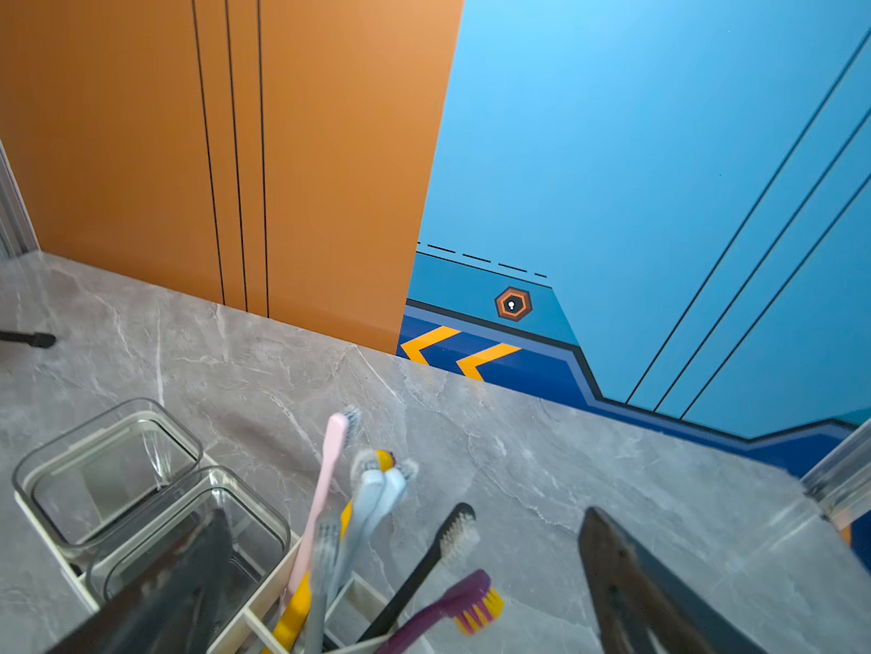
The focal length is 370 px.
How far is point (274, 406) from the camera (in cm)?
41.1
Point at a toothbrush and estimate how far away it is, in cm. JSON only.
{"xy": [341, 427], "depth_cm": 17.0}
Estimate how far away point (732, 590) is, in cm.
34.0
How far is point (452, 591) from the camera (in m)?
0.16
